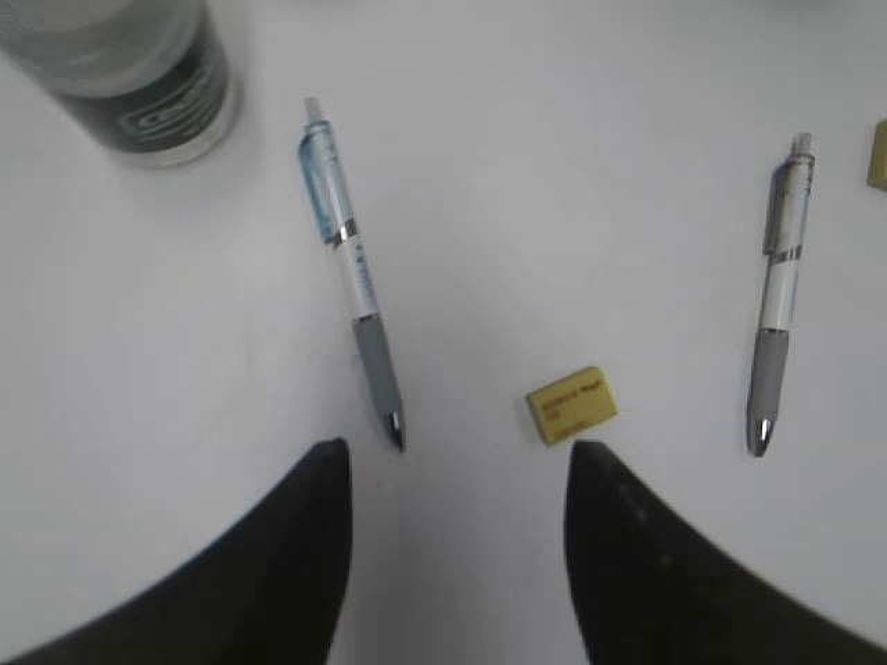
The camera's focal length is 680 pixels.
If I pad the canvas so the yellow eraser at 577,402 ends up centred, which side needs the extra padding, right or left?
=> Right.
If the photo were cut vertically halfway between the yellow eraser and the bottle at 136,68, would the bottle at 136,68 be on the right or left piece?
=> Left.
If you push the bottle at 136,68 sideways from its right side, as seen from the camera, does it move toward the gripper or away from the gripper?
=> Away from the gripper.
